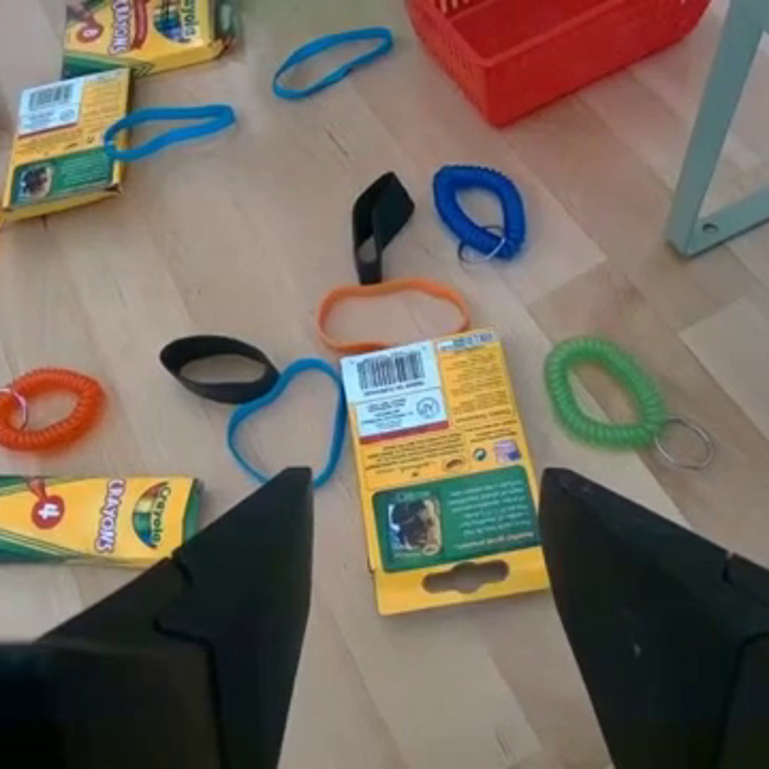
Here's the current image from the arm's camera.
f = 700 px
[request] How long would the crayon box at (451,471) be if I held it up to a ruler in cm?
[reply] Approximately 11.1 cm
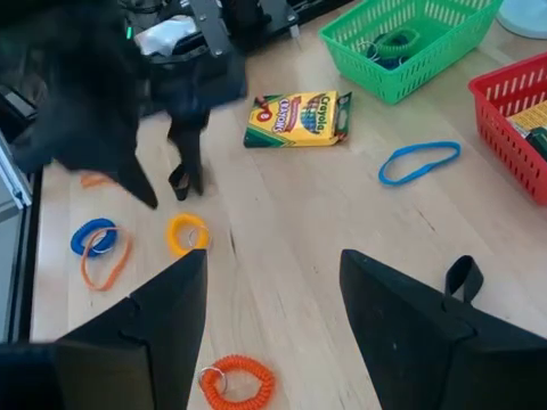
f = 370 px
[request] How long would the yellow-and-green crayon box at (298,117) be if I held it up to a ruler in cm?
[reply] Approximately 11.0 cm
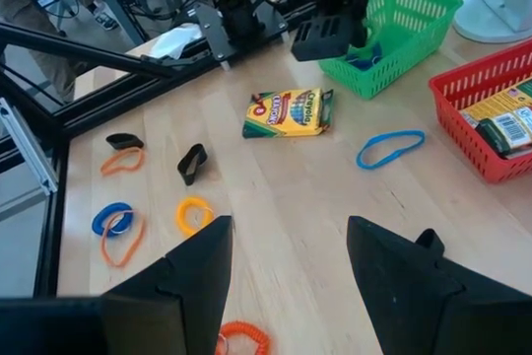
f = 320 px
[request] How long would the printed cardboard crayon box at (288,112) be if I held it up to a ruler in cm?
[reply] Approximately 11.1 cm
